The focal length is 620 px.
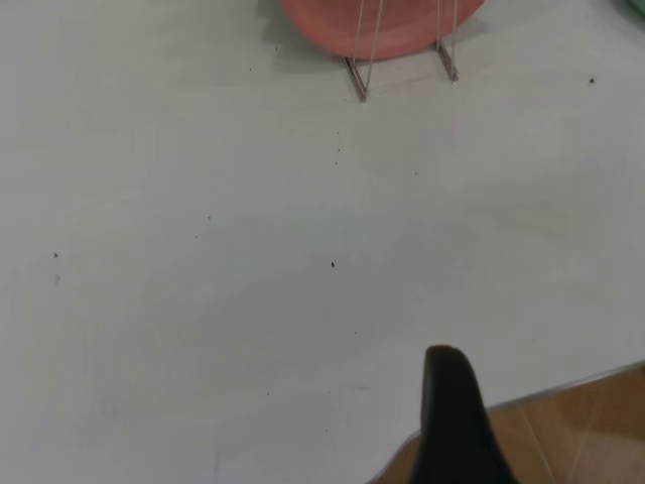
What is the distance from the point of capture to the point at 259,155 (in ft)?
1.605

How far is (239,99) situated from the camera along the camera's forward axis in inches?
20.40

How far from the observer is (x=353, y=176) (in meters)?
0.476

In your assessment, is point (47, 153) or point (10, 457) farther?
point (47, 153)

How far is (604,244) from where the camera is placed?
0.438 metres

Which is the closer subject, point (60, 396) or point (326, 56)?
point (60, 396)

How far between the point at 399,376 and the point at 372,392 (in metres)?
0.020

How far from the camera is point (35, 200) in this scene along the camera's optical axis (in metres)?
0.474

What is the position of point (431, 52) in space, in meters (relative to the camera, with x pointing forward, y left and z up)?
(0.533, -0.088, 0.169)

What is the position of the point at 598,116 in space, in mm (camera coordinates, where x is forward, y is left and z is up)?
(501, -216, 107)

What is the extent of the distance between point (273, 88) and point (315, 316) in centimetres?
21.5

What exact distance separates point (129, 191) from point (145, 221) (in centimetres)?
3.2

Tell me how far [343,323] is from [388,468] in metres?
0.096

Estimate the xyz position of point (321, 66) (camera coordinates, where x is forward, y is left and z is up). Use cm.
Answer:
(53.3, 0.6, 15.8)

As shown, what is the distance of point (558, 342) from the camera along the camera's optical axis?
1.315ft

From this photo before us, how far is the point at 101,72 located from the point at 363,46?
0.227m

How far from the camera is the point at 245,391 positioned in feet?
1.281

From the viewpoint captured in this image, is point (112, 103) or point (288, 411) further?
point (112, 103)

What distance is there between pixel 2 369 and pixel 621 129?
483 millimetres

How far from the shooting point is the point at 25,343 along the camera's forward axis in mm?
413

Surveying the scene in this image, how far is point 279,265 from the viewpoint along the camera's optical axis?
1.436ft
